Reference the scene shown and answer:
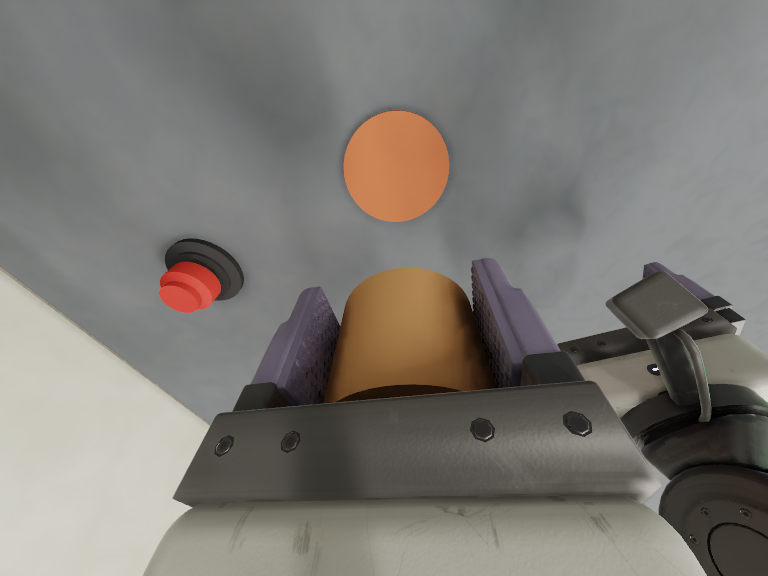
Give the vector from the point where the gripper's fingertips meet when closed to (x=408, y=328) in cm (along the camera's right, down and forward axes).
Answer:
(0.1, 0.6, -3.5)

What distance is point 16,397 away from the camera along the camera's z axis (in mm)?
1445

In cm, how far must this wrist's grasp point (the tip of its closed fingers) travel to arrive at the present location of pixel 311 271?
23.4

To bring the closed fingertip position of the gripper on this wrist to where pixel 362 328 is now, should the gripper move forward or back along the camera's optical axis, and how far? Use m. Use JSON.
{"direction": "back", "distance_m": 0.027}

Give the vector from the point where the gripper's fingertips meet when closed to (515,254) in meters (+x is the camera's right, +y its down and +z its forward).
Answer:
(0.145, -0.047, 0.183)

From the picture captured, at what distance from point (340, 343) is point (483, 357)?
5.6 centimetres

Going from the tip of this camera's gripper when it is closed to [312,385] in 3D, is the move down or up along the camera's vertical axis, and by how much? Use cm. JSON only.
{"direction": "down", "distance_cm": 2.9}

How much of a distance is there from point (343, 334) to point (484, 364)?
5.6 cm

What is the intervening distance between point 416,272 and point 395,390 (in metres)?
0.057

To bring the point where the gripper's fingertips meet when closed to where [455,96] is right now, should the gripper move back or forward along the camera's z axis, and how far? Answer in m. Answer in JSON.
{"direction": "forward", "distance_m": 0.093}

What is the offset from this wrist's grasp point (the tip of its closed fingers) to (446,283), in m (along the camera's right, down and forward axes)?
(0.020, -0.010, -0.008)

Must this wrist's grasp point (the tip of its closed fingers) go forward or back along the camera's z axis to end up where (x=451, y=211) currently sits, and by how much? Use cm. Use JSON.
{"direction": "forward", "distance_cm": 15.4}

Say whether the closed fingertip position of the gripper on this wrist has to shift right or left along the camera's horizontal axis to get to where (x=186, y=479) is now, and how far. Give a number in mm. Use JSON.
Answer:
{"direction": "left", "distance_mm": 53}

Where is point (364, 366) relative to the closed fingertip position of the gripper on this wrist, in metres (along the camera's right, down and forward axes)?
(-0.014, 0.018, -0.043)

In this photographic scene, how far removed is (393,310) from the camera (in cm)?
10.4

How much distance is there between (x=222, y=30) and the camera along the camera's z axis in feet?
0.669

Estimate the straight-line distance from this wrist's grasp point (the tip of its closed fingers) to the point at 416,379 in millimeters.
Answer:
55

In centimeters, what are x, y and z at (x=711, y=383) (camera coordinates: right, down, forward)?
(18.6, 5.4, 15.4)

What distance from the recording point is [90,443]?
170.6 centimetres

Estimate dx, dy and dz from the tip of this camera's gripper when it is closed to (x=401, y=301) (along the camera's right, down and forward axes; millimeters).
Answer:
(-1, -3, -24)
